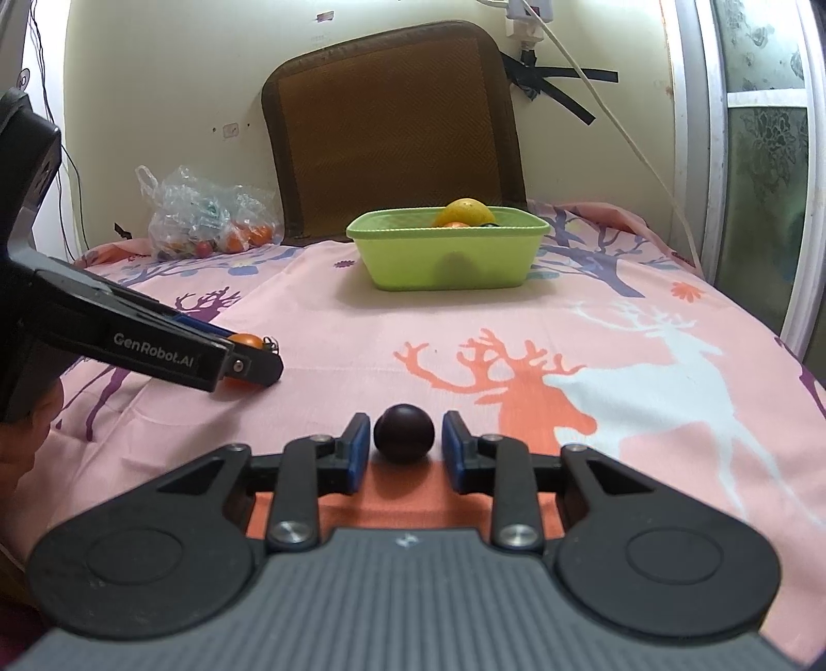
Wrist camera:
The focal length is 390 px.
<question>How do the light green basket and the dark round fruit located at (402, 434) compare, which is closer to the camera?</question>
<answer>the dark round fruit</answer>
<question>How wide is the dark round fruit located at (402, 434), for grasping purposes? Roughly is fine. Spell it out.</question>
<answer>twenty-one millimetres</answer>
